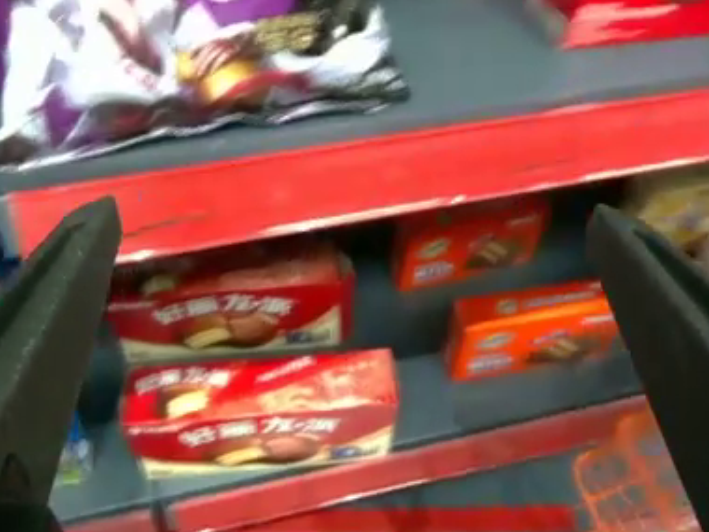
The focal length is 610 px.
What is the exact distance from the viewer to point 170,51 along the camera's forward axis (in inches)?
9.70

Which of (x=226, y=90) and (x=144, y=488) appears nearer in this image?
(x=226, y=90)

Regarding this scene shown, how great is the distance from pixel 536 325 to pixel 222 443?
0.36m

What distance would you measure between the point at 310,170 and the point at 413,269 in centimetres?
47.7

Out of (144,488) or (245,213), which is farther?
(144,488)

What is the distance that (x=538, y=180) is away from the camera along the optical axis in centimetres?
33.5

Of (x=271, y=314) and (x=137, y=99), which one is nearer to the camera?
(x=137, y=99)

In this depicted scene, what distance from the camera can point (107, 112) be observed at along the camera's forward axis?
0.839 ft

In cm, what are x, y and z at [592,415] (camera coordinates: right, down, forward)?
(28.5, 17.9, 76.8)

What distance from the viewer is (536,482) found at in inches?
31.65

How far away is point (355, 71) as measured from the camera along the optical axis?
28.2 centimetres

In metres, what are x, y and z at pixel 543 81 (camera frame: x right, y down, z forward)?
(0.102, -0.100, 0.334)

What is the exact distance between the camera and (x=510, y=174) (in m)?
0.33

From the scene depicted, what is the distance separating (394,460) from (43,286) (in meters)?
0.64

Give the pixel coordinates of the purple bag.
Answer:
[168, 15]

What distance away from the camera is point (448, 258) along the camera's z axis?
2.511 ft

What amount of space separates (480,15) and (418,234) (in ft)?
1.19

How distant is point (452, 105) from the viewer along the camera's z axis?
317mm
